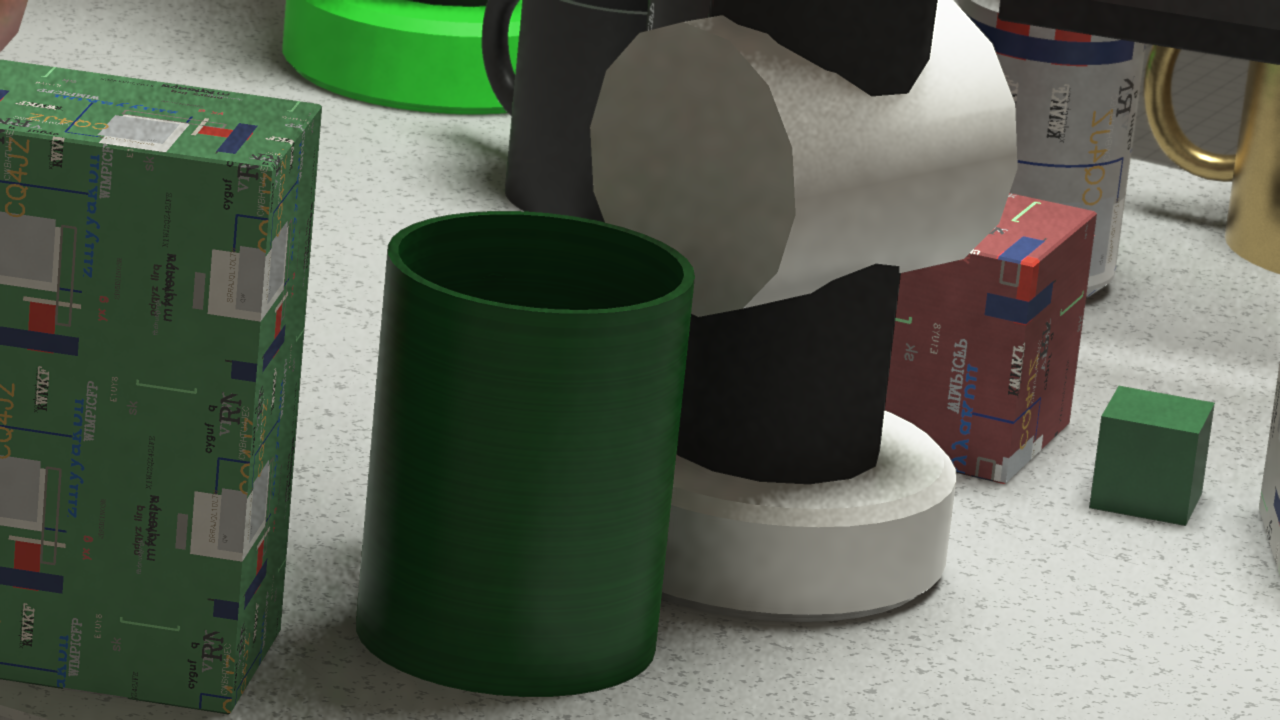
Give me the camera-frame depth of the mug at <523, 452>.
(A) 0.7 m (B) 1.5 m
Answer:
B
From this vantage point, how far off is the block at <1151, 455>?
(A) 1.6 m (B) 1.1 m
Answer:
A
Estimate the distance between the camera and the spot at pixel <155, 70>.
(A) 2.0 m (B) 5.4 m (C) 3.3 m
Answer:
A
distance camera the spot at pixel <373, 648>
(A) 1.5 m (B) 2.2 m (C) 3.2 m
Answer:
A
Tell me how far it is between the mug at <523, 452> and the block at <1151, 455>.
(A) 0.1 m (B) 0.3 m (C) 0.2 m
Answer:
B
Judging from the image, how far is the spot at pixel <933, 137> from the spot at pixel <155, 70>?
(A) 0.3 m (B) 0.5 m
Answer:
B
